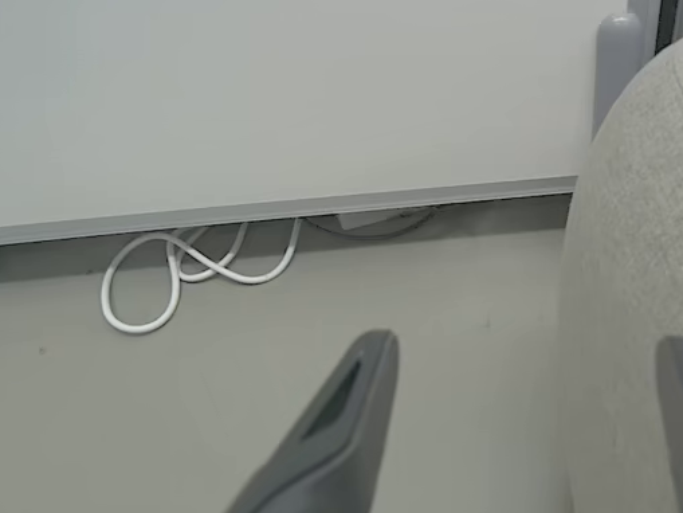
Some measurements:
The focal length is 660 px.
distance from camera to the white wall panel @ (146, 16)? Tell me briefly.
60.1 centimeters.

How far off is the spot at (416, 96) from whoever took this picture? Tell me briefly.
Maybe 61.4 centimeters.

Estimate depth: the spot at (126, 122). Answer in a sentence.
The spot at (126, 122) sits about 66.3 centimeters away.

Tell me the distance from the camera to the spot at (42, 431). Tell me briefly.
Approximately 63.0 centimeters.

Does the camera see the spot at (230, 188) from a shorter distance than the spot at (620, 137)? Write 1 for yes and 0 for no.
0

